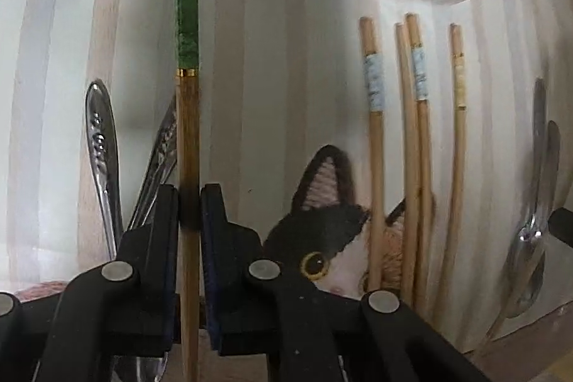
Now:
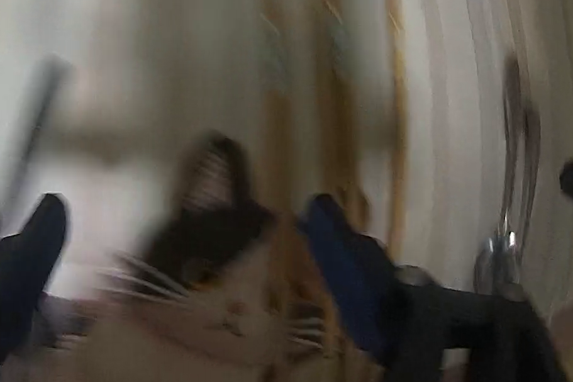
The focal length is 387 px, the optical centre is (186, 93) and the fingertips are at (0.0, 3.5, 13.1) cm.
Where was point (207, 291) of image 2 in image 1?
[320, 278]
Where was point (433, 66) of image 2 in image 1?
[483, 87]
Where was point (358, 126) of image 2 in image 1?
[431, 140]
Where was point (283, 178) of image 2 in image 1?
[375, 183]
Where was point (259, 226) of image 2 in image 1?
[359, 223]
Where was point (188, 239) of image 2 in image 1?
[303, 235]
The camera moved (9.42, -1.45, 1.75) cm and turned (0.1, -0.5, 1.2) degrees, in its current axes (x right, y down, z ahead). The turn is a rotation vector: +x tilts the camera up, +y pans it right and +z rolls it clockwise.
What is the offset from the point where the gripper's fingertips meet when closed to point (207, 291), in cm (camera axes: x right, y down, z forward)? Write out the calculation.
Same point in image 1: (320, 278)
Lens distortion: too large to triangulate
Estimated depth ≈ 15.8 cm
Right of the camera ≈ 0.9 cm
Down from the camera ≈ 8.9 cm
From the fingertips = (right, down, depth) - fingertips = (0.9, 8.9, 15.8) - (0.0, 3.5, 13.1) = (0.9, 5.4, 2.7) cm
Between the fingers? no
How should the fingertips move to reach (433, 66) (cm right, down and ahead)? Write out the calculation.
Same point in image 1: (483, 87)
Lens distortion: too large to triangulate
Estimated depth ≈ 17.8 cm
Right of the camera ≈ 13.4 cm
Down from the camera ≈ -1.4 cm
From the fingertips = (right, down, depth) - fingertips = (13.4, -1.4, 17.8) - (0.0, 3.5, 13.1) = (13.4, -4.9, 4.7) cm
Between the fingers? no
